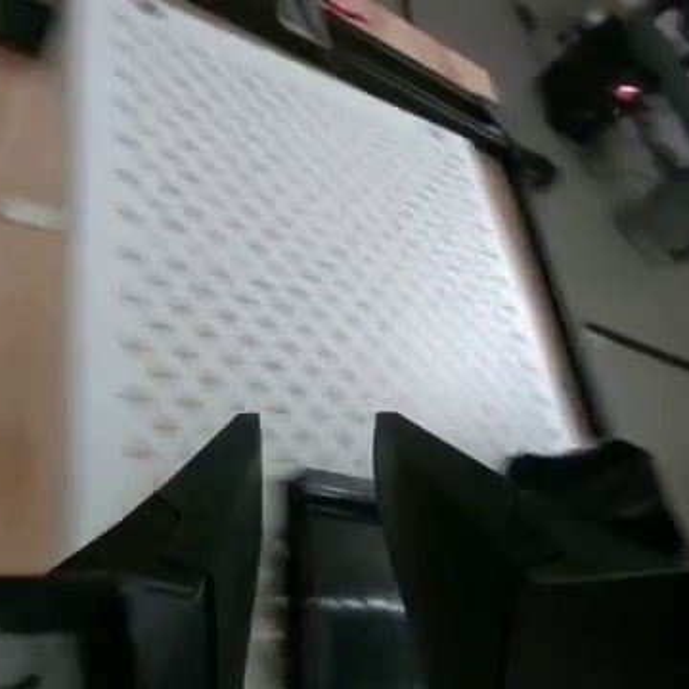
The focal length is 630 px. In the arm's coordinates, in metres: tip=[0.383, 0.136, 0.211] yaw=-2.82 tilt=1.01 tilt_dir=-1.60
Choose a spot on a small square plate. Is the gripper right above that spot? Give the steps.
Small square plate: pixel (332, 527)
Where the gripper would land: (60, 618)
Gap right in the picture ≈ 0.038 m
Gap up in the picture ≈ 0.006 m
Picture right, in the arm's axes = (cos(yaw), sin(yaw)) = (cos(-2.82), sin(-2.82)) = (-0.949, -0.316)
Picture up, in the arm's axes = (-sin(yaw), cos(yaw)) = (0.316, -0.949)
Move = gap right × picture right + gap up × picture up = 0.038 × (-0.949, -0.316) + 0.006 × (0.316, -0.949) = (-0.034, -0.018) m
New position = tip + move = (0.383, 0.136) + (-0.034, -0.018) = (0.349, 0.118) m
Distance to move = √((-0.034)² + (-0.018)²) = 0.038 m
Lined up (within 0.02 m)? 0.038 ≥ 0.02, so no
